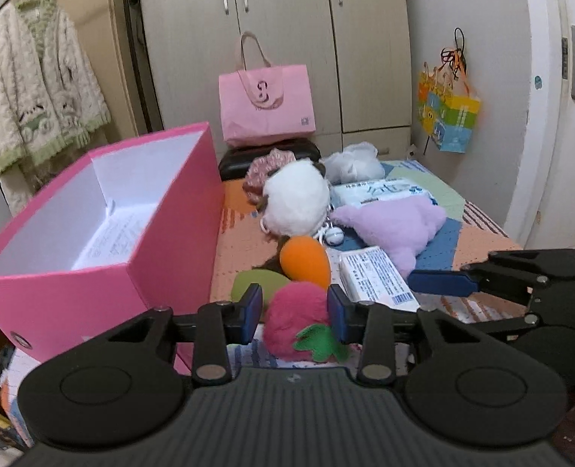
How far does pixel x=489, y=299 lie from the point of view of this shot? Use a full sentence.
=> From where the picture was taken, pixel x=489, y=299 is about 0.198 m away.
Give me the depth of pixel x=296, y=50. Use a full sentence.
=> The range from the camera to pixel x=296, y=50 is 0.895 m.
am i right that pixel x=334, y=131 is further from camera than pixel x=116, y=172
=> yep
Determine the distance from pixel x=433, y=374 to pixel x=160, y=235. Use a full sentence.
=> In the real scene, pixel x=433, y=374 and pixel x=160, y=235 are separated by 0.156 m, point to point.
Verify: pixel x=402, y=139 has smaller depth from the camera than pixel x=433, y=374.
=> nope
